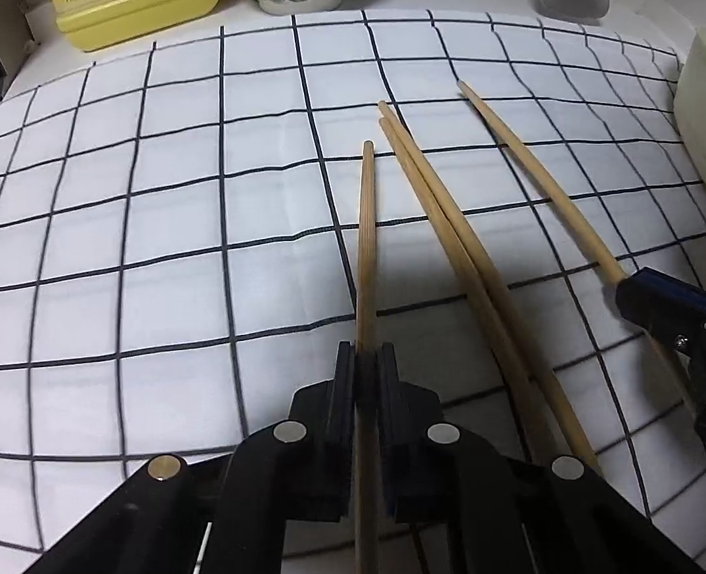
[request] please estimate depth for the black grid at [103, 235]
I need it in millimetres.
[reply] 157 millimetres.
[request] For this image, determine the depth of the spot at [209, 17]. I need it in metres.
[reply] 0.25 metres.
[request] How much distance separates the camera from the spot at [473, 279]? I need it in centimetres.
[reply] 16 centimetres.
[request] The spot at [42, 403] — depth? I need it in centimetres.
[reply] 12 centimetres.
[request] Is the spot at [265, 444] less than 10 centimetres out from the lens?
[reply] Yes.
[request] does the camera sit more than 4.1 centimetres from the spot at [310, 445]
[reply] Yes.
